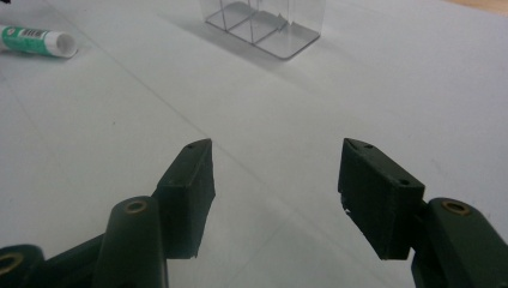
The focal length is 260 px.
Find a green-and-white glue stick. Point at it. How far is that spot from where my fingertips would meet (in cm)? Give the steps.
Where the fingertips would meet: at (274, 159), depth ≈ 11.2 cm
Green-and-white glue stick: at (44, 42), depth ≈ 26.2 cm
Ahead = object depth − fingertip depth = 26.2 − 11.2 = 15.0 cm
Right of the fingertips ≈ -22.0 cm
Down from the fingertips ≈ -10.9 cm
Distance = √(ahead² + right² + down²) = √(15.0² + (-22.0)² + (-10.9)²) = 28.8 cm
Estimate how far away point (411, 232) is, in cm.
7.3
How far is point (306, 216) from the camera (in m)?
0.16
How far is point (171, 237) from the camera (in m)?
0.07
